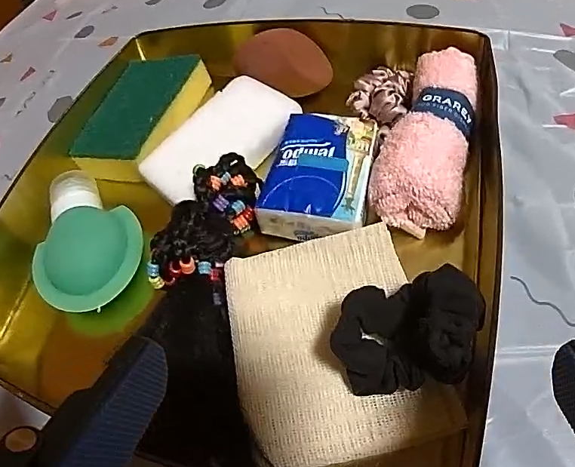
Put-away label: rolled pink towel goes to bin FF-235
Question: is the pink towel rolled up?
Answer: yes, it's rolled

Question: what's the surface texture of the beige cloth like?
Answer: ribbed, woven-looking

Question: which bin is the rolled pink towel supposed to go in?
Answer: The rolled pink towel goes in bin FF-235.

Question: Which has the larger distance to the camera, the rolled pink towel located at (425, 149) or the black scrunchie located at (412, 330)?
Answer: rolled pink towel

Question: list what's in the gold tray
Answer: A green and yellow sponge, a white block, a brown sponge, a blue and white pack, a rolled pink towel, a patterned bunched hair tie, a beige cloth, black scrunchies, beaded black hair ties, a black fabric item and a round green item with a clear white-topped piece.

